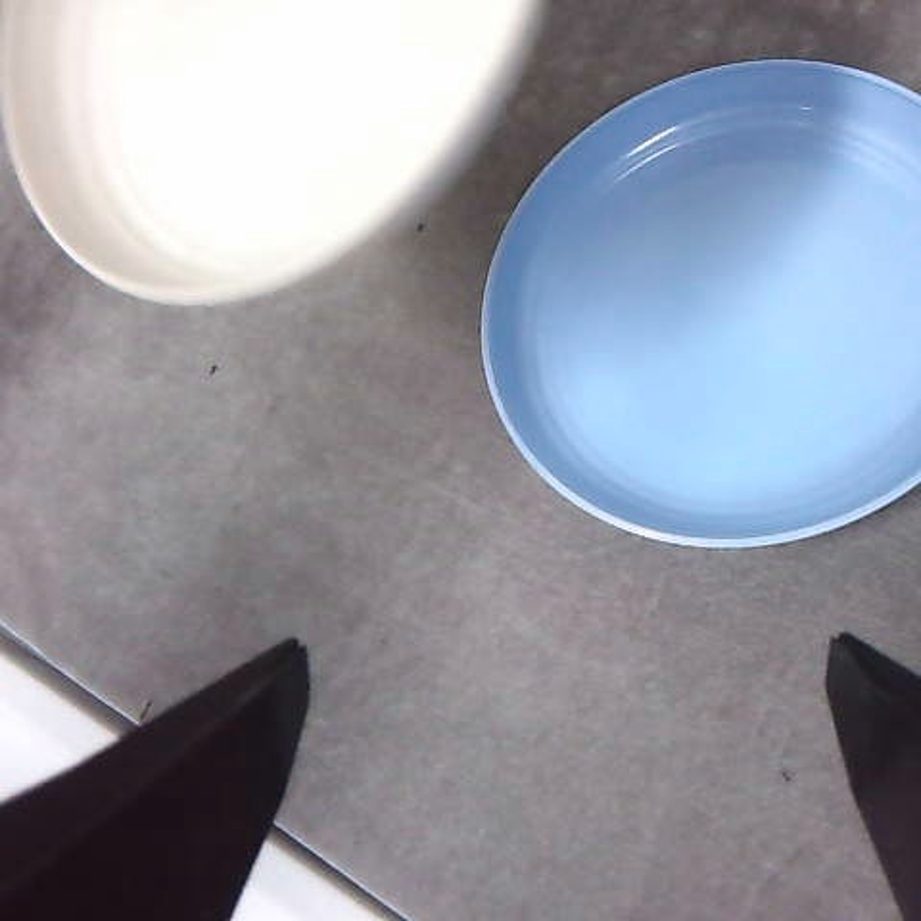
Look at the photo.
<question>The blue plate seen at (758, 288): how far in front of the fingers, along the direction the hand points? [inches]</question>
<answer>9.5</answer>
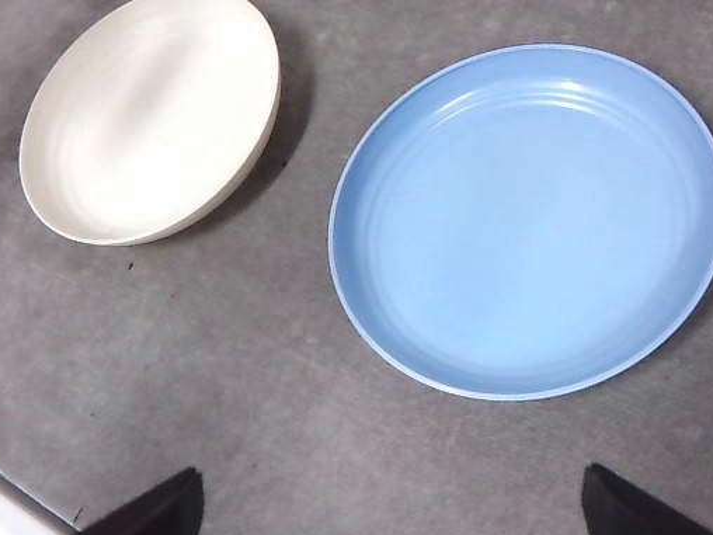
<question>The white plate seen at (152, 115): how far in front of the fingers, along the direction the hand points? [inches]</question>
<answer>14.6</answer>
